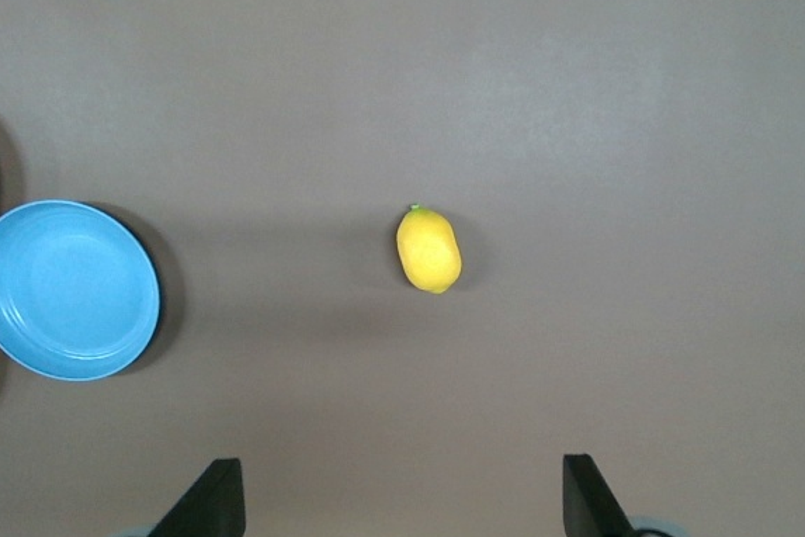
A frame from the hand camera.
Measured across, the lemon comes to 56mm.
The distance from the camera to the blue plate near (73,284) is 590mm.
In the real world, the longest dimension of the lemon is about 93mm.
